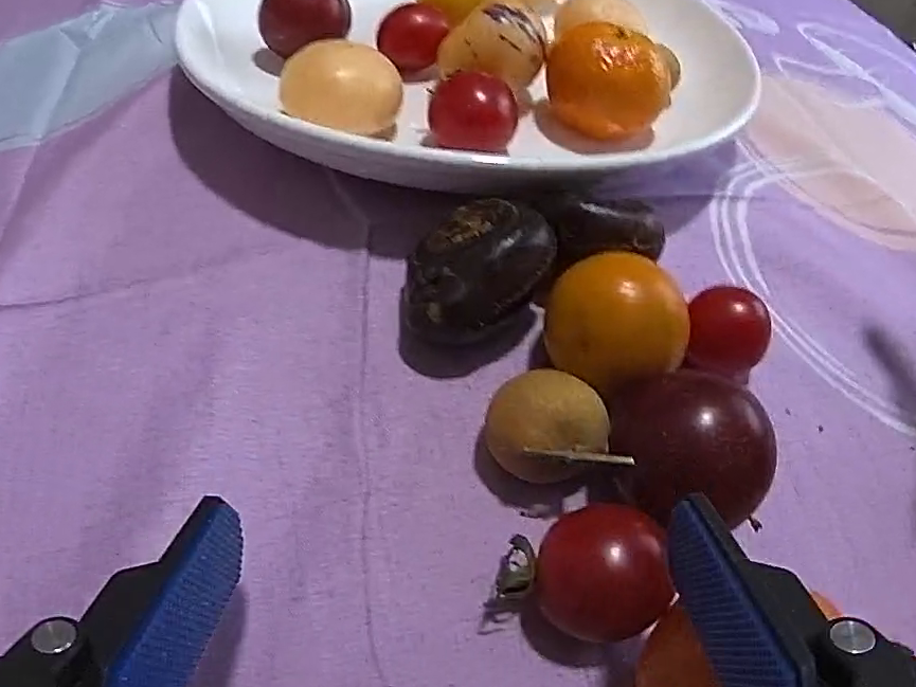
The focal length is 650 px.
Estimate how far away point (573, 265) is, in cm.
16.4
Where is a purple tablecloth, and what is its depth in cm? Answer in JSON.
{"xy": [29, 350], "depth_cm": 16.8}
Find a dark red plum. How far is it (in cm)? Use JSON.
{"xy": [697, 445], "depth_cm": 13.1}
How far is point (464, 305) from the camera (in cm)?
16.3
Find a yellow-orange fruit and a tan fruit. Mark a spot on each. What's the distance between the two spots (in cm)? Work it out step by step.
Yellow-orange fruit: at (616, 322), depth ≈ 15.3 cm
Tan fruit: at (544, 425), depth ≈ 14.3 cm
Offset in the image plane ≈ 3.0 cm
Depth offset = 15.3 − 14.3 = 1.0 cm
Straight-line distance = √(offset in the image plane² + depth offset²) = √(3.0² + 1.0²) = 3.2 cm
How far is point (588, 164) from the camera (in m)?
0.182
